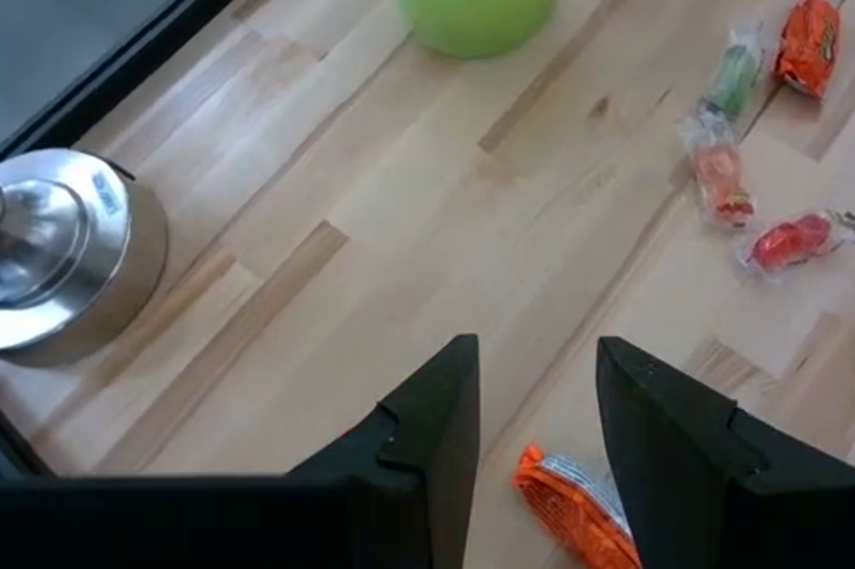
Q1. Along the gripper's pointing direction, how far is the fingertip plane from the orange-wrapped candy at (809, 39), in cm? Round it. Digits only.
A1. 27

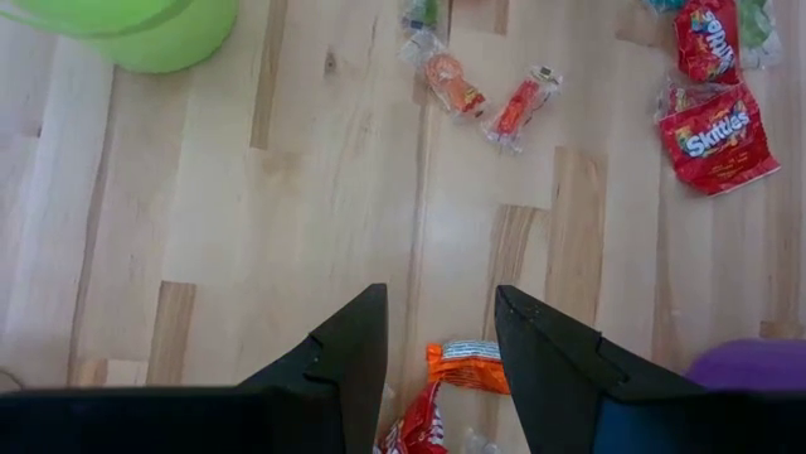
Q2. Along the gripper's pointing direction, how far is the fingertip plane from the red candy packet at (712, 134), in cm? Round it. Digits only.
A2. 22

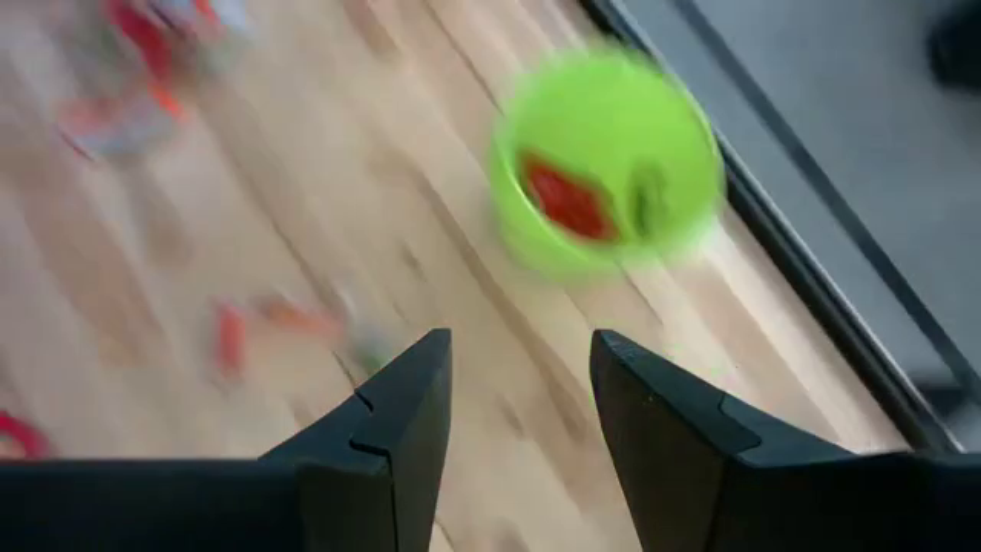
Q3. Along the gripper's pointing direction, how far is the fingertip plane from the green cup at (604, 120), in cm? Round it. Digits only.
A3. 30

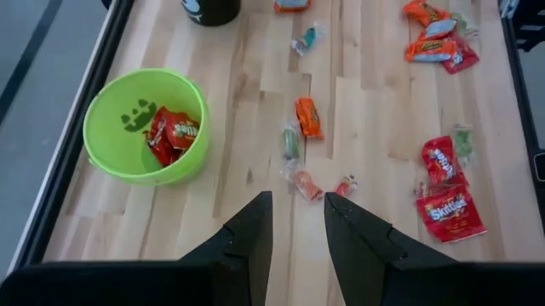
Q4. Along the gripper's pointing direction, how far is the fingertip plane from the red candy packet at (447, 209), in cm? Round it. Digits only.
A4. 26

